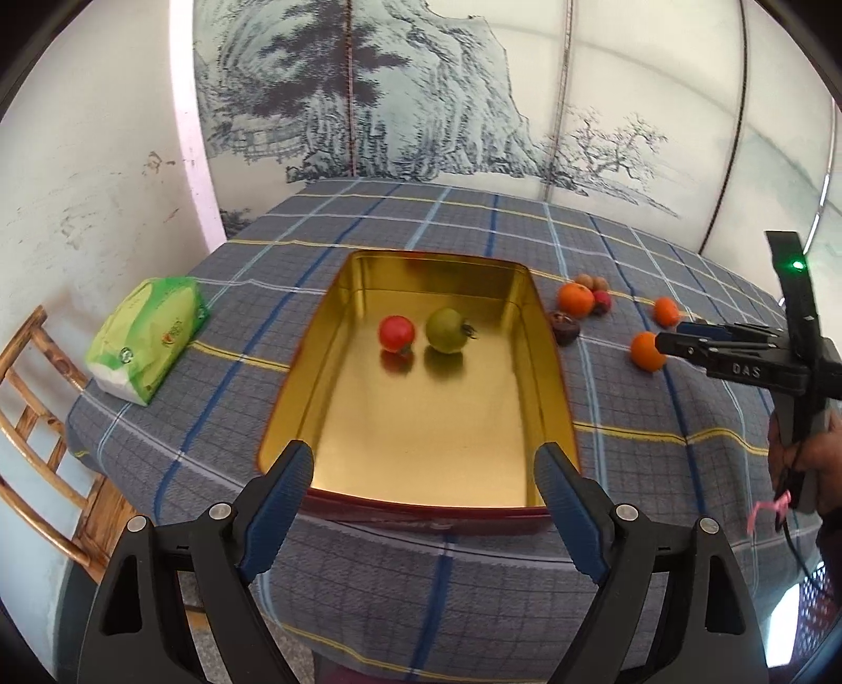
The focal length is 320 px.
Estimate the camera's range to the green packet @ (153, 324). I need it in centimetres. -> It's roughly 22.3 cm from the lens.
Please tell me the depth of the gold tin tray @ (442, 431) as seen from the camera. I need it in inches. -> Looks like 8.9 in.
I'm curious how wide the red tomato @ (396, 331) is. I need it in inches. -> Looks like 1.2 in.
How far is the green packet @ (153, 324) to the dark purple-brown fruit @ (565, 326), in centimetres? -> Straight line: 39.0 cm.
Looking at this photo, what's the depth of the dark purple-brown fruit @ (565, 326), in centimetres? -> 28.3 cm, roughly.
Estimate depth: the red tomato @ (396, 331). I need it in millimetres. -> Close to 259 mm.
